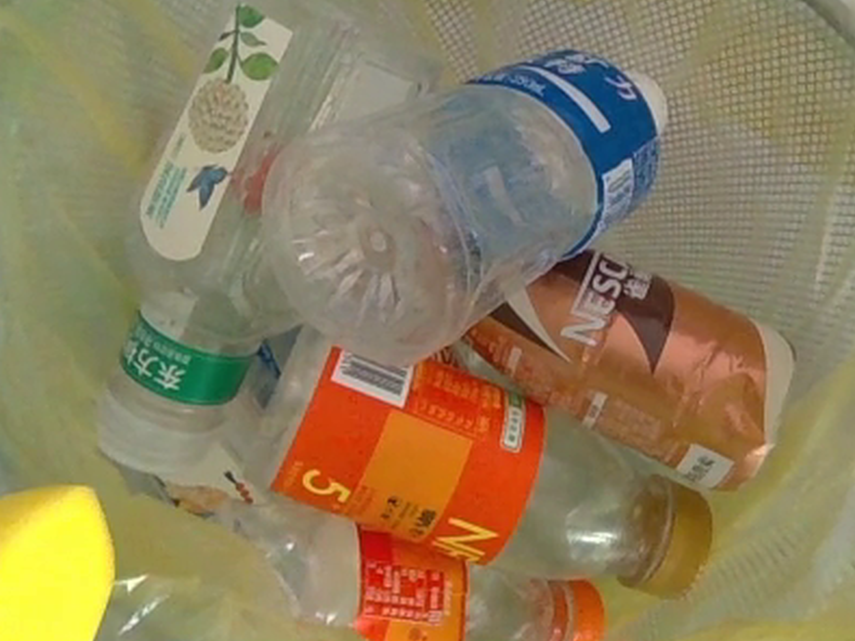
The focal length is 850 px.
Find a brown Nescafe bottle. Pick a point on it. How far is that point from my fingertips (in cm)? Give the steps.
Where the fingertips would meet: at (533, 530), depth ≈ 9.3 cm
Brown Nescafe bottle: at (672, 373), depth ≈ 26.7 cm
Ahead = object depth − fingertip depth = 26.7 − 9.3 = 17.4 cm
Right of the fingertips ≈ 4.5 cm
Down from the fingertips ≈ 1.7 cm
Straight-line distance = √(ahead² + right² + down²) = √(17.4² + 4.5² + 1.7²) = 18.1 cm
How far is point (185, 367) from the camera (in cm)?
26.3
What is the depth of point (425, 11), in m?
0.313
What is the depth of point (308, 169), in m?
0.224
